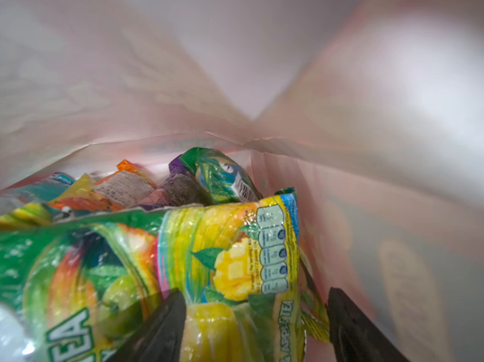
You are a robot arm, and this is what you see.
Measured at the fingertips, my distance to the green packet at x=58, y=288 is 3 in.
